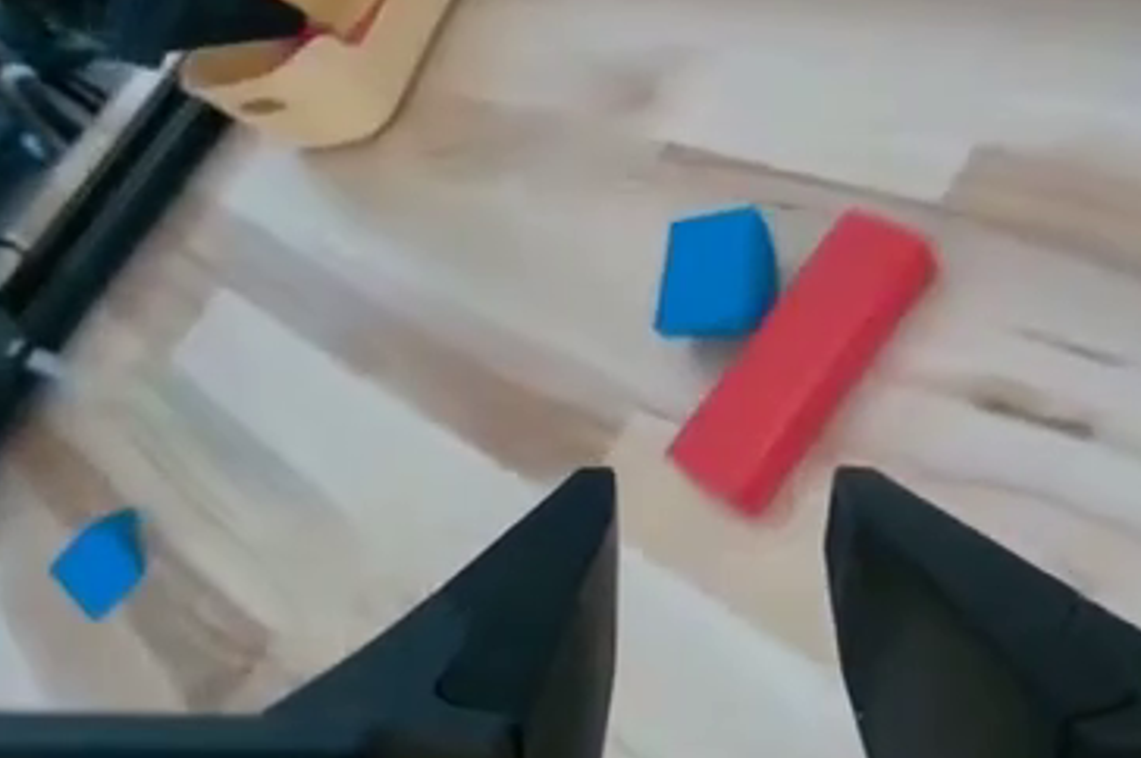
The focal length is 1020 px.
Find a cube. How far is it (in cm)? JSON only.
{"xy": [719, 277], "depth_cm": 30.3}
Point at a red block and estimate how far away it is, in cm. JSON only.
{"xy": [738, 446], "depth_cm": 27.8}
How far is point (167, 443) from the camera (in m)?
0.451
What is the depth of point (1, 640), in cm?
44.2
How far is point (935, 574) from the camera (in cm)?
8.0
